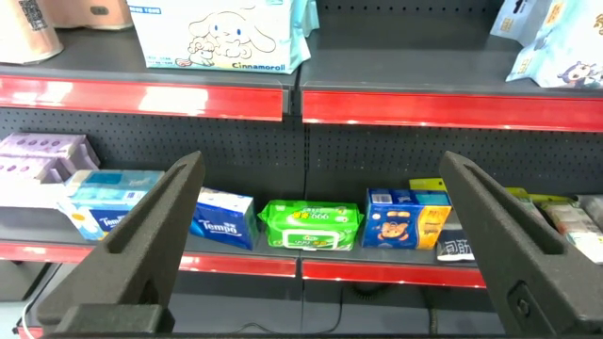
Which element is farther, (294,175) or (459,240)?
(294,175)

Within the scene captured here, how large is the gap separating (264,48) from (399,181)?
1.781ft

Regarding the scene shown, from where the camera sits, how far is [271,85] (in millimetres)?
381

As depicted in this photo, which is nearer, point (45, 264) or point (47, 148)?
point (47, 148)

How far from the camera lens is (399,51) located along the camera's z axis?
0.466m

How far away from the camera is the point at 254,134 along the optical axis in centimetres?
73.6

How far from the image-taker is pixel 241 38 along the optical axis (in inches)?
14.64

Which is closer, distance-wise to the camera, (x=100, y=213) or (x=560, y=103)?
(x=560, y=103)

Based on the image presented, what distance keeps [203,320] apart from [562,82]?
97.0cm

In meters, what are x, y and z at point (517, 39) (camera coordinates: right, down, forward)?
(0.349, -0.221, 0.491)

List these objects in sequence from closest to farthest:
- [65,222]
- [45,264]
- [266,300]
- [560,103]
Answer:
[560,103] < [65,222] < [266,300] < [45,264]

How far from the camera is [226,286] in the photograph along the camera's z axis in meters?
0.966

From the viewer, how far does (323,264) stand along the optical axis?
64.2 centimetres

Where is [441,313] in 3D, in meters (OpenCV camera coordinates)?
(0.423, 0.414, 0.924)

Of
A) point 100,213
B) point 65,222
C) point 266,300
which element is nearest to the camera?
point 100,213

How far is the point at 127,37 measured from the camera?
48.8cm

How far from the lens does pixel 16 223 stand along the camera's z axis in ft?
2.339

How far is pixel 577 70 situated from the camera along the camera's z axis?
35.9 cm

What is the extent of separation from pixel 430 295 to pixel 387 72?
79.8 centimetres

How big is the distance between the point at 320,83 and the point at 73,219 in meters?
0.579

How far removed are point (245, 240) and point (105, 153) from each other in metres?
0.481

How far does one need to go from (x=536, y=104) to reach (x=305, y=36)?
33.9 centimetres

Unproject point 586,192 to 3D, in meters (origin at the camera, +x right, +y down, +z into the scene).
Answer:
(0.733, 0.042, 0.786)
